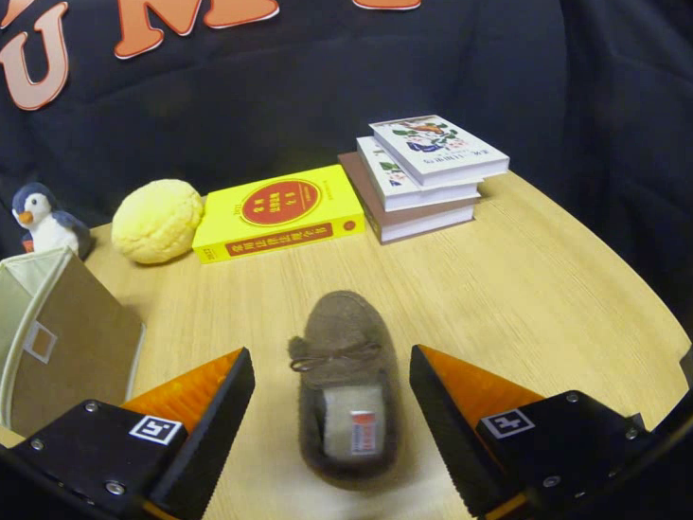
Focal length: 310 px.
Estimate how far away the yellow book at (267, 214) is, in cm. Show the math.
Real size: about 26.0 cm
Opposite edges: (196, 230), (356, 196)
Apparent size = sqrt((356 - 196)^2 + (230 - 196)^2) = 164 px
Depth = focal length * real size / apparent size = 310 * 26.0 / 164 = 49.1 cm
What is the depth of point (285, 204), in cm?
48.6
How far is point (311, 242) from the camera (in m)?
0.455
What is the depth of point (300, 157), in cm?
68.7
